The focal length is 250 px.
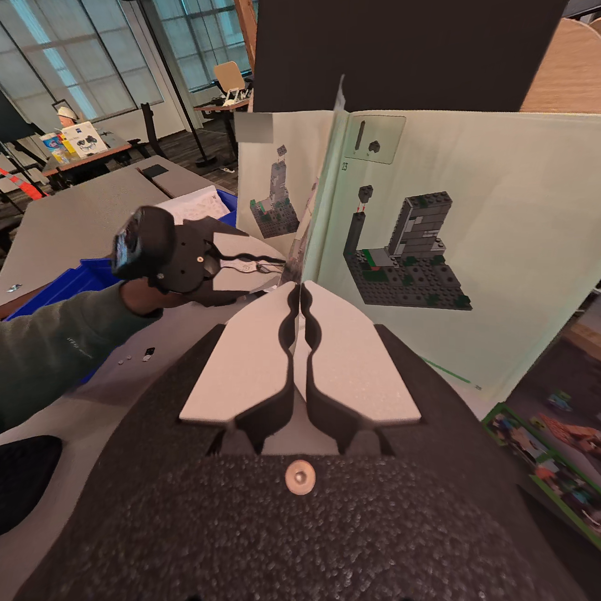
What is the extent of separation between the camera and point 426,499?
4.7 cm

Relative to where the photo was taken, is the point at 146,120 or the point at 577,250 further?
the point at 146,120

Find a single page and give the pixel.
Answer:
(325, 211)

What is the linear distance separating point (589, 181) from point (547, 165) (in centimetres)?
2.0

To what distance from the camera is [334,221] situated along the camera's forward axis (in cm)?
24.8

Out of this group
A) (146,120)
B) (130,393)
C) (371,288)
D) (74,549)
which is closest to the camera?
(74,549)

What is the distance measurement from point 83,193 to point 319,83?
1.652m

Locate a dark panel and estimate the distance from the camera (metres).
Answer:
[406, 49], 0.174 metres

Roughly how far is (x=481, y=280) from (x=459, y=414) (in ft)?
0.465

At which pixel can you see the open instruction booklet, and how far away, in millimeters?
[487, 228], 162 millimeters

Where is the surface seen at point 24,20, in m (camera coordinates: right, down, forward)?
(-5.032, -5.112, 4.599)

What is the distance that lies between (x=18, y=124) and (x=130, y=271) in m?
7.165

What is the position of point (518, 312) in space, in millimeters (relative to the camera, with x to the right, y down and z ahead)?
(142, 8, 164)

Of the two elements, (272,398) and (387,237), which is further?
(387,237)

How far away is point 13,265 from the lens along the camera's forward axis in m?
0.837

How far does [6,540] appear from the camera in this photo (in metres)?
0.336

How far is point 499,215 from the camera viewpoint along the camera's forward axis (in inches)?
6.15

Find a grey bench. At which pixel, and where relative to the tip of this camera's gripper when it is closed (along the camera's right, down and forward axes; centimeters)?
(81, 208), offset (-101.5, -41.9, 102.2)

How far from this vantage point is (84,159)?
223.9 centimetres

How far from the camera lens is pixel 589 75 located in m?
0.124

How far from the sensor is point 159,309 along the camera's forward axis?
0.325 metres
